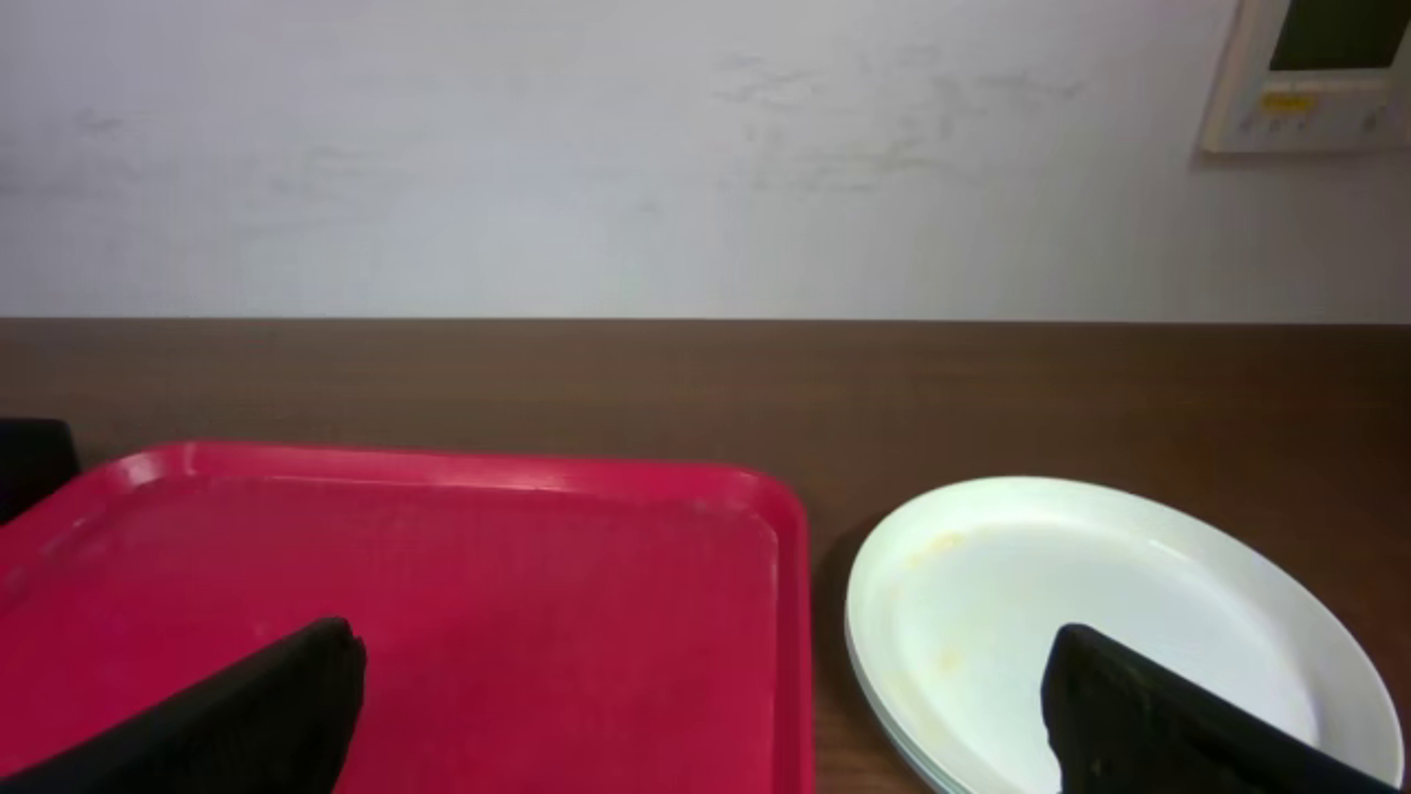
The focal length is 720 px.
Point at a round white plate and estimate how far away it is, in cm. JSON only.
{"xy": [1006, 559], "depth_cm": 33.9}
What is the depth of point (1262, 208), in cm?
55.9
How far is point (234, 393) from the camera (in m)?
0.527
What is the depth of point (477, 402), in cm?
50.5
